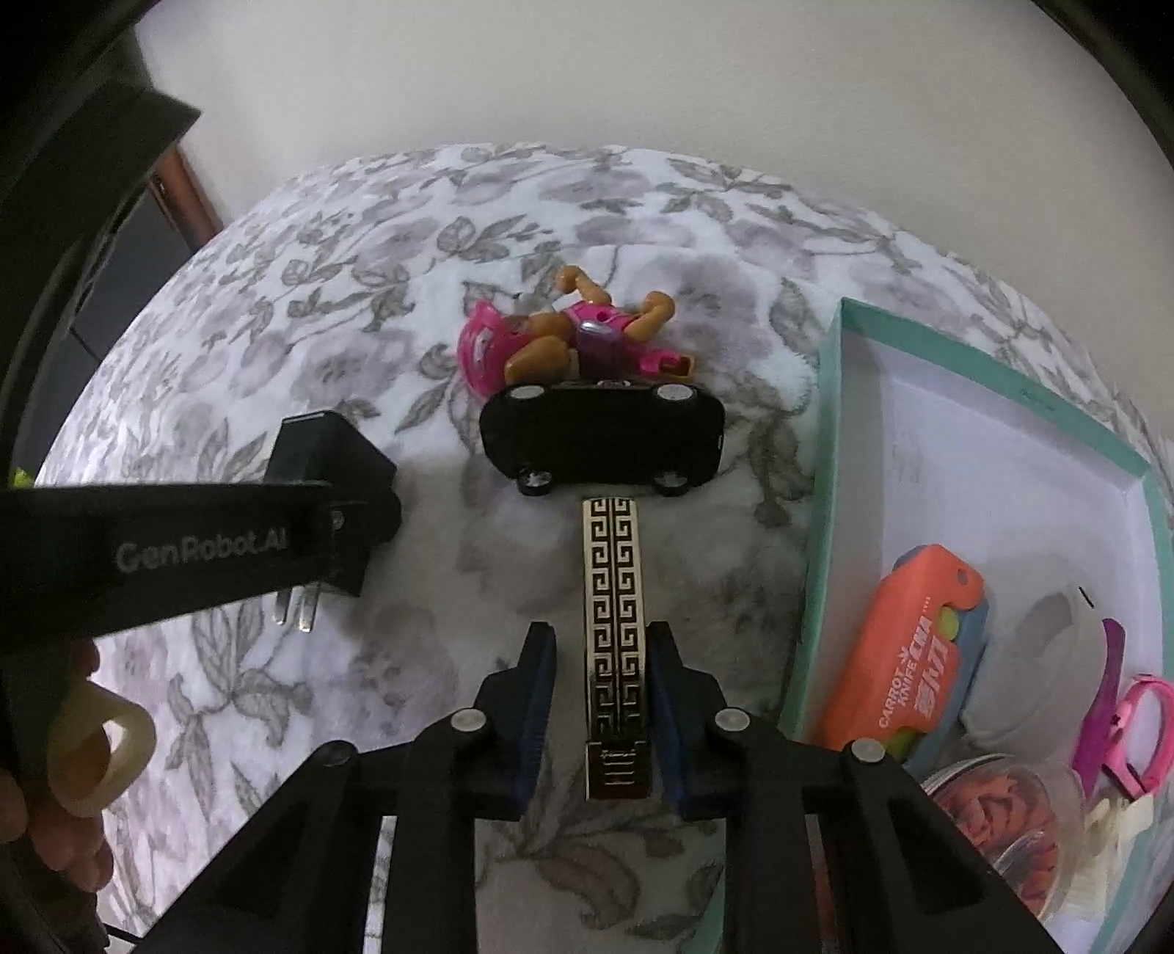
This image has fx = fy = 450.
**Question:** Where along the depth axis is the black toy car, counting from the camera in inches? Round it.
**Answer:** 5

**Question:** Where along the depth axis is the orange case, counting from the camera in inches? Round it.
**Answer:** 4

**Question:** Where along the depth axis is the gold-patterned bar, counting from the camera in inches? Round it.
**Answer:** 4

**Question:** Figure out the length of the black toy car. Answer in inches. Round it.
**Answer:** 3

